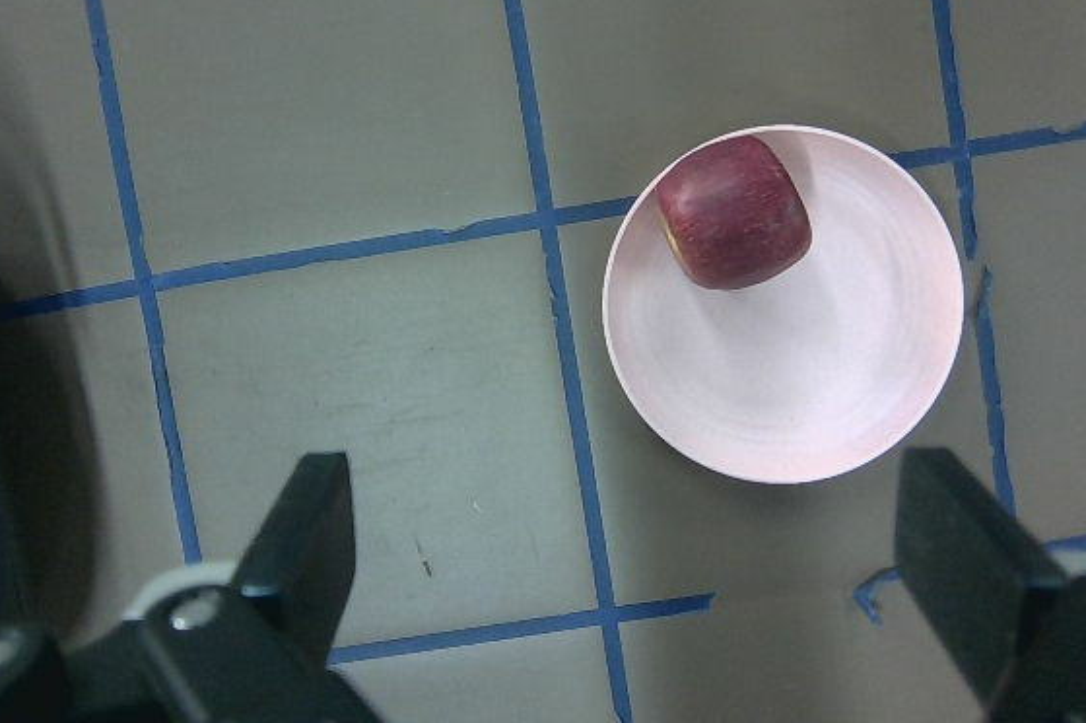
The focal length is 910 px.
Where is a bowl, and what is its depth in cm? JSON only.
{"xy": [789, 378], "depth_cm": 51.9}
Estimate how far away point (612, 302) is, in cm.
50.3
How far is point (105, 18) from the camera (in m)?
0.519
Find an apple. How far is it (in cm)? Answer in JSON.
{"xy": [729, 203], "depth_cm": 44.2}
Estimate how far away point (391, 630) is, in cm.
53.6
